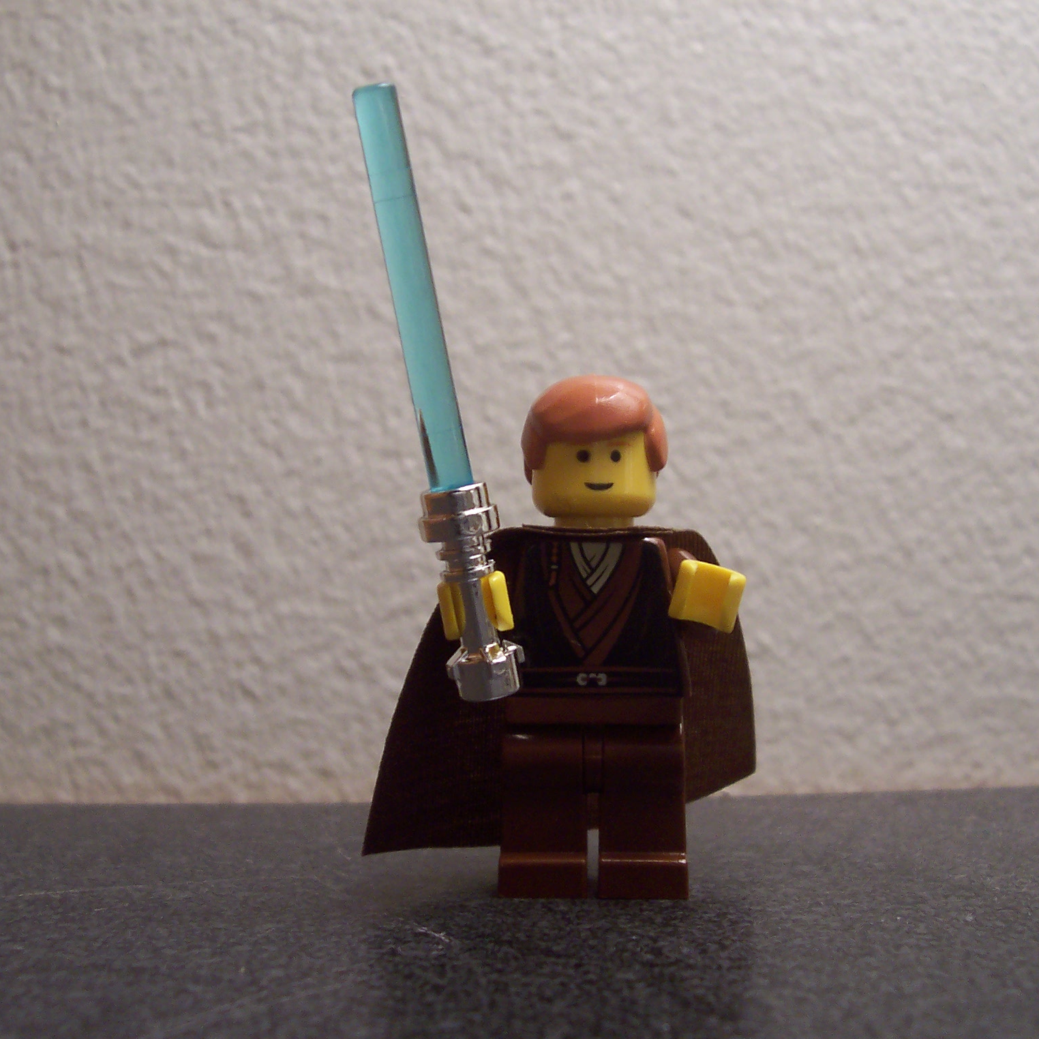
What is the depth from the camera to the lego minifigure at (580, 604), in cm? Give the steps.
Opposite edges: (567, 377), (564, 897)
True size parallel to the image plane ≈ 4.3 cm
Apparent size = sqrt((567 - 564)^2 + (897 - 377)^2) = 520 px
Focal length ≈ 1480 px
Depth = focal length * true size / apparent size = 1480 * 4.3 / 520 = 12.2 cm
